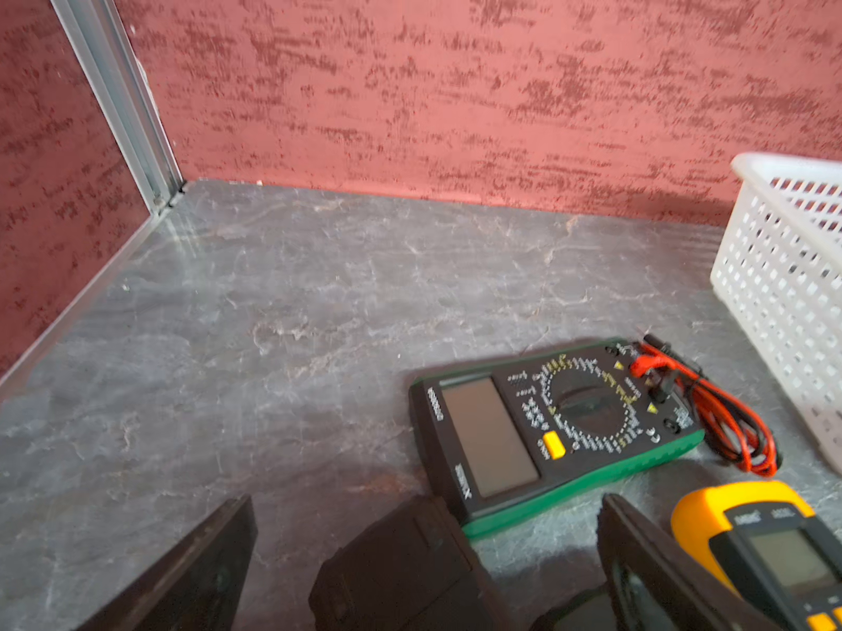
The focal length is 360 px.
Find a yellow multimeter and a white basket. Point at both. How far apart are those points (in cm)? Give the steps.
Yellow multimeter: pixel (747, 529), depth ≈ 16.7 cm
White basket: pixel (821, 274), depth ≈ 22.3 cm
Offset in the image plane ≈ 15.4 cm
Depth offset = 22.3 − 16.7 = 5.6 cm
Distance = √(offset in the image plane² + depth offset²) = √(15.4² + 5.6²) = 16.4 cm
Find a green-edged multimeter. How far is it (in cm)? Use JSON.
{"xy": [537, 428], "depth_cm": 20.3}
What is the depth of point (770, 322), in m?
0.276
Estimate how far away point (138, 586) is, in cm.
6.5
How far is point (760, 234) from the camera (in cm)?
27.5
